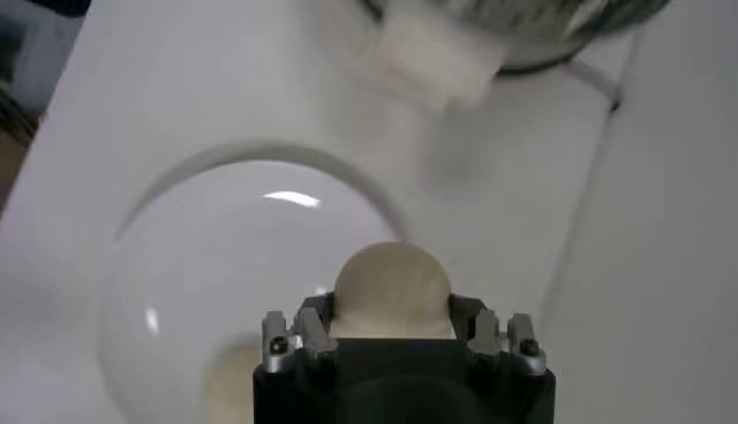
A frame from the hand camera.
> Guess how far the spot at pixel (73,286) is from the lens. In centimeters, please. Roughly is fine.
36 cm
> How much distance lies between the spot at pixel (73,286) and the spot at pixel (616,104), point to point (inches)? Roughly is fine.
27 in
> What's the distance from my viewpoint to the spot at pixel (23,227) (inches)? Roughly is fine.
14 in
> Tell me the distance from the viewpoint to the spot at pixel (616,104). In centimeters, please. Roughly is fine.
52 cm
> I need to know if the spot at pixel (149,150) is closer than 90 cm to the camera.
yes
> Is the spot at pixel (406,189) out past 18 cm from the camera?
yes
